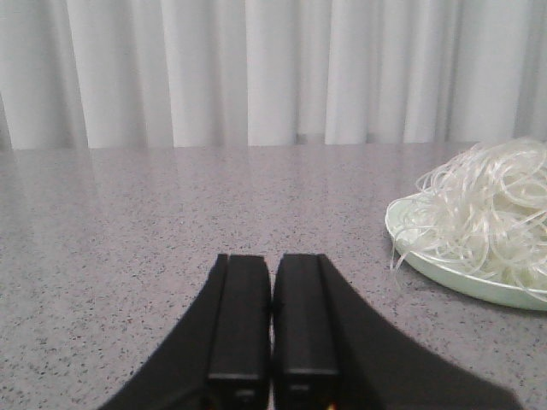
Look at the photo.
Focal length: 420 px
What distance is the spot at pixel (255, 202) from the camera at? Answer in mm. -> approx. 468 millimeters
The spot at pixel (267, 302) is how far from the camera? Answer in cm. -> approx. 9.5 centimeters
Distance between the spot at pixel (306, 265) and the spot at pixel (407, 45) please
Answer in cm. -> approx. 64.4 centimeters
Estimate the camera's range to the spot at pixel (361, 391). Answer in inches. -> approx. 2.6 inches
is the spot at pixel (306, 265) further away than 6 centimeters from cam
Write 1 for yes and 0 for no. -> 1
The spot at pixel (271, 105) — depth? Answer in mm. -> approx. 711 millimeters
